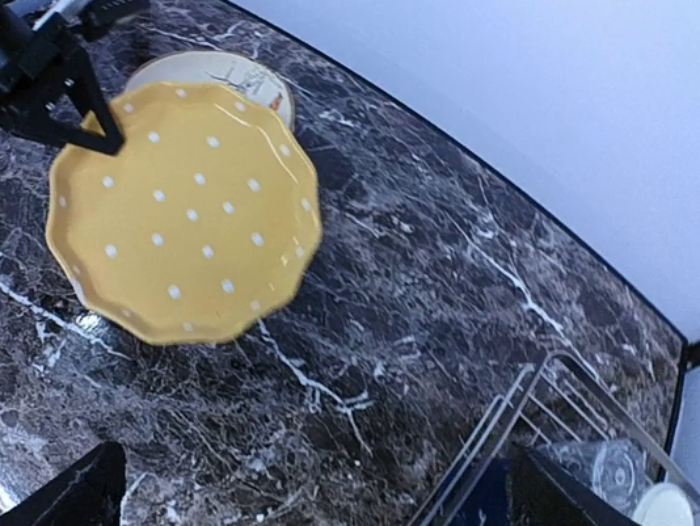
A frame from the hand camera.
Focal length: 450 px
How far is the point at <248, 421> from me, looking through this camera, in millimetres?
345
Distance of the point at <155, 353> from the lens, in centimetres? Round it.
35
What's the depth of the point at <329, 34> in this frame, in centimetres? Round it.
60
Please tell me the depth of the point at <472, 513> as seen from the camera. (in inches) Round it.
11
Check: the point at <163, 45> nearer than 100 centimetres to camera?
Yes
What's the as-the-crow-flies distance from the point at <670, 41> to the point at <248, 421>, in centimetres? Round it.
56
